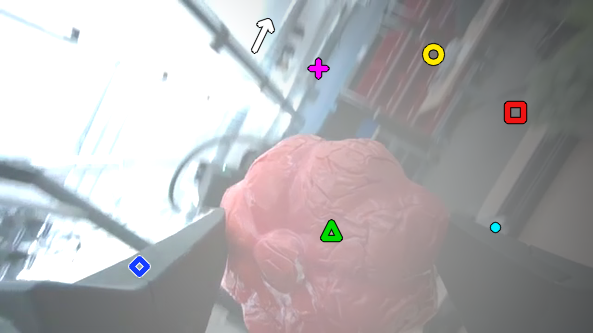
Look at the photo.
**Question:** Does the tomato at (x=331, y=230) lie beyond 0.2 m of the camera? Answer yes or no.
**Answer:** no

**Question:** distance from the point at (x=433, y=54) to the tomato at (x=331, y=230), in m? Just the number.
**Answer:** 4.64

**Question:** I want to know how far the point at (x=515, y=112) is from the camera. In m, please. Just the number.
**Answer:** 2.55

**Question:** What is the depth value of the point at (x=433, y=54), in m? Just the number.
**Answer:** 4.04

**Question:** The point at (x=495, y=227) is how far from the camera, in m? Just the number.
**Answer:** 0.60

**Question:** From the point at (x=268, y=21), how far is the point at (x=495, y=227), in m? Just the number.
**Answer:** 3.95

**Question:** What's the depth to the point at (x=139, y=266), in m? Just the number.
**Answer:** 0.06

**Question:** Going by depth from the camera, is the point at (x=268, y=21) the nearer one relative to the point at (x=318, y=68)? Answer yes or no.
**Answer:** yes

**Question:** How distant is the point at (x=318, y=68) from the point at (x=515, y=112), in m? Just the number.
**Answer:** 2.91

